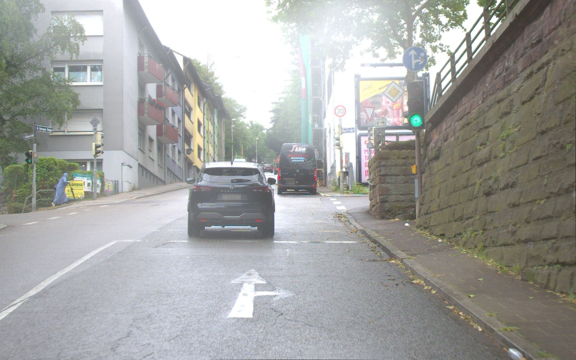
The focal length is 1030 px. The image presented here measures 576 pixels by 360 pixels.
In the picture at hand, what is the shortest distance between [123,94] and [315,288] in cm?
4626

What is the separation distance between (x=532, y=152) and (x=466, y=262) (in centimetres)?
217

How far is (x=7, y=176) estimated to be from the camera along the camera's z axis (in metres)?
57.5

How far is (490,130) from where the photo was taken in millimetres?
17194

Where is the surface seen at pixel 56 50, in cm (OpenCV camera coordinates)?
(-1214, -660, 5436)

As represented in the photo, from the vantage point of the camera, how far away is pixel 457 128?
2105cm

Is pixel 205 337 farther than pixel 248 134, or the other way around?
pixel 248 134

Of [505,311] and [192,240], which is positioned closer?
[505,311]

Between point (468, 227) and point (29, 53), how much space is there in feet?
137

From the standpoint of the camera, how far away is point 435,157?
24240mm

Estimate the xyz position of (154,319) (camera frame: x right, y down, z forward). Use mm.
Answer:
(-1315, 1419, 10233)

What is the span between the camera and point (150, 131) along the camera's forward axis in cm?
6707

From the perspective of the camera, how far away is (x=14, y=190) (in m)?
49.4

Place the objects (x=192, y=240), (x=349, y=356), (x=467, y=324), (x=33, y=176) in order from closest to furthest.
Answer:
(x=349, y=356)
(x=467, y=324)
(x=192, y=240)
(x=33, y=176)

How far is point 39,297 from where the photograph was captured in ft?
39.0

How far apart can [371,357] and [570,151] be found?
479 cm

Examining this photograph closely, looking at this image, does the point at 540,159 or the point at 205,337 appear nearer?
the point at 205,337

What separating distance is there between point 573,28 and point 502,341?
18.1 feet

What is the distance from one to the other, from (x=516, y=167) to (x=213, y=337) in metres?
7.05

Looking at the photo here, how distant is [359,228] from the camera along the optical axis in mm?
25000

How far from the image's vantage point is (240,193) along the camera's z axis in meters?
20.6

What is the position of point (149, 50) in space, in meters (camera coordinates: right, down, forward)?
(-8.92, -8.20, 67.21)

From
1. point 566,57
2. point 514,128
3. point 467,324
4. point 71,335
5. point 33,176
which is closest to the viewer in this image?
point 71,335
